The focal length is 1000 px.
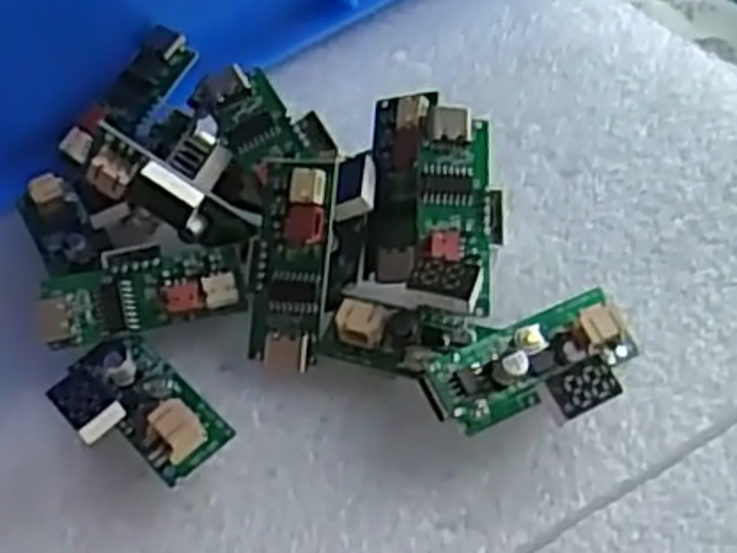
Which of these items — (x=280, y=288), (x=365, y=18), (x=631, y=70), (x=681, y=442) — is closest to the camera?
(x=681, y=442)

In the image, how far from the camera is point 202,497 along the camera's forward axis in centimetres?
17.0

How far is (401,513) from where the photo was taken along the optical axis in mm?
163

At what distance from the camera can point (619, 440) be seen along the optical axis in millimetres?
166

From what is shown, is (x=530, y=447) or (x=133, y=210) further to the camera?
(x=133, y=210)

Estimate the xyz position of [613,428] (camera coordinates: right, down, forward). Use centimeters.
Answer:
(4.1, 2.5, 16.8)

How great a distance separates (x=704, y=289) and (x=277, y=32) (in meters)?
0.132

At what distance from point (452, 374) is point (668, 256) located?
55 millimetres

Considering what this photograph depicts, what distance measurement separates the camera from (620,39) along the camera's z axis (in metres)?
0.245

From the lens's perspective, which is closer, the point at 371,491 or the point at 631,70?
the point at 371,491

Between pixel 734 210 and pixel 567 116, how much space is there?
0.150ft

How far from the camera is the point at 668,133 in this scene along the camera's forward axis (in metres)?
0.218

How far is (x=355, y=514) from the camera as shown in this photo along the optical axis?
0.164 metres

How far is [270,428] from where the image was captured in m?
0.178

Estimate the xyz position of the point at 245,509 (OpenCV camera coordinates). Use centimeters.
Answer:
(-2.1, 3.9, 16.8)

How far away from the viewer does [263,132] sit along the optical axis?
0.683 feet

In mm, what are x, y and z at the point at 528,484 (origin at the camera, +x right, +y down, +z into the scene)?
(26, 34, 164)

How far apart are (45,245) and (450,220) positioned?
8.9cm

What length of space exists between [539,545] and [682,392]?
38mm

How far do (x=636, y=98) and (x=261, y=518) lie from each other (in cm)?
12.9

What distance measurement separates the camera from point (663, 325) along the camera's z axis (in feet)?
0.596

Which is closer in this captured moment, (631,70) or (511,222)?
(511,222)

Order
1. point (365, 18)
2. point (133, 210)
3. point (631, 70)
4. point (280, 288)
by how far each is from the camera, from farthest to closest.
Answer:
point (365, 18), point (631, 70), point (133, 210), point (280, 288)
